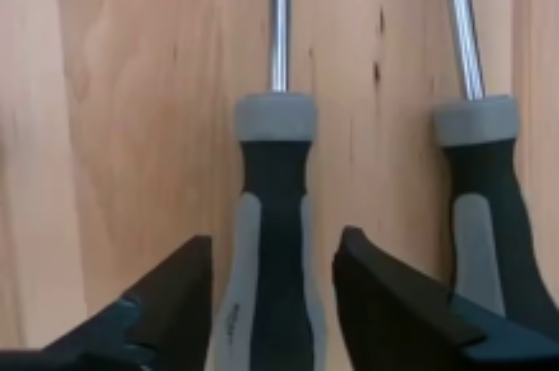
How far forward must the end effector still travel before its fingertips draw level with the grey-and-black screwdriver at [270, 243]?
0.8 centimetres
